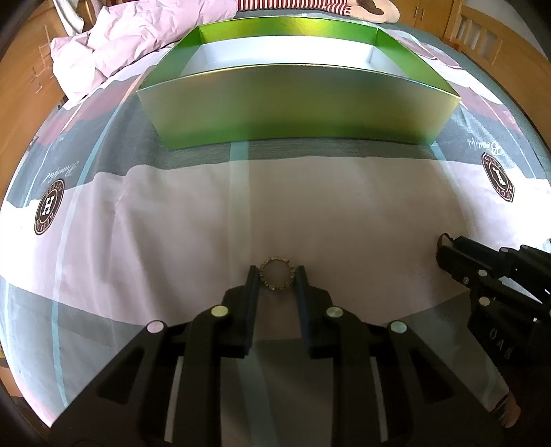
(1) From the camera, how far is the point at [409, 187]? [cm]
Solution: 15.4 centimeters.
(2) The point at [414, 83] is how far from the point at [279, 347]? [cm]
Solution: 20.8 centimeters.
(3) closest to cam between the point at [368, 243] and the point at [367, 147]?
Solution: The point at [368, 243].
